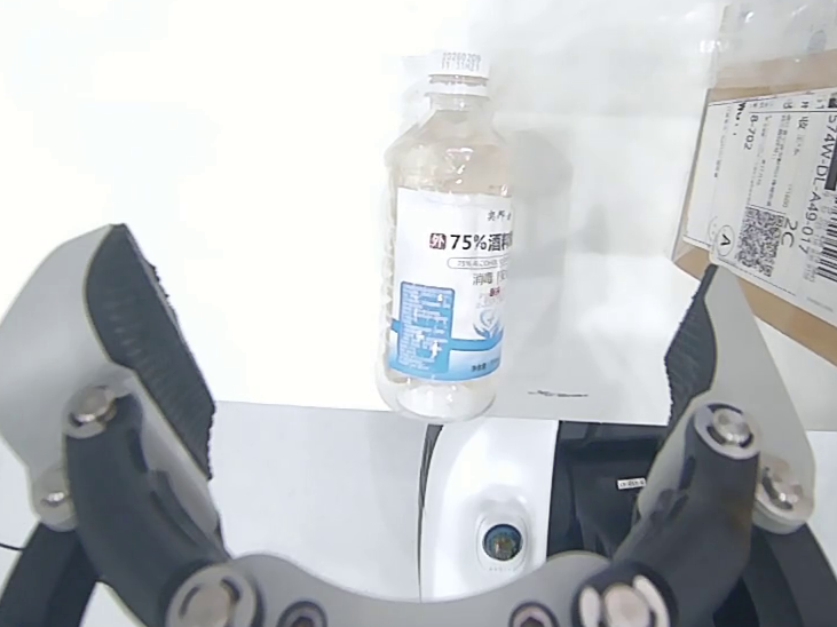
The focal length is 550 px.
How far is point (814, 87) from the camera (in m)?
0.203
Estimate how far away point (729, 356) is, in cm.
10.3
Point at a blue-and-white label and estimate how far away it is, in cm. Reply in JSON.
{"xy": [450, 253], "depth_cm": 24.7}
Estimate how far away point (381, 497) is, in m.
1.041
